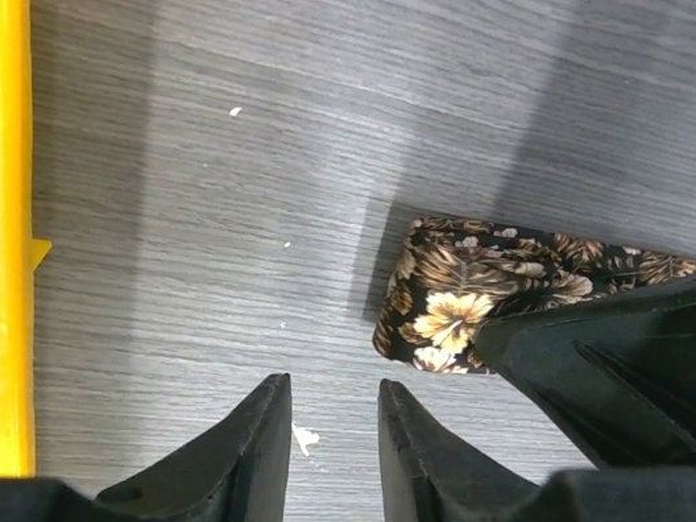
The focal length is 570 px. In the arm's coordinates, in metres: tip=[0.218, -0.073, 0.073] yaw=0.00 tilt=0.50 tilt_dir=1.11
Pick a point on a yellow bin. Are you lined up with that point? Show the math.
Yellow bin: at (1, 282)
Spot straight below the gripper: (295, 303)
Gap right in the picture ≈ -0.070 m
Gap up in the picture ≈ 0.037 m
Picture right, in the arm's axes = (cos(yaw), sin(yaw)) = (cos(0.00), sin(0.00)) = (1.000, 0.000)
Picture up, in the arm's axes = (-sin(yaw), cos(yaw)) = (0.000, 1.000)
Move = gap right · picture right + gap up · picture up = -0.070 · (1.000, 0.000) + 0.037 · (0.000, 1.000) = (-0.070, 0.037) m
Goal = tip + move = (0.218, -0.073) + (-0.070, 0.037) = (0.148, -0.036) m
Length of the move = √((-0.070)² + 0.037²) = 0.079 m
Lined up (within 0.02 m)? 0.079 ≥ 0.02, so no
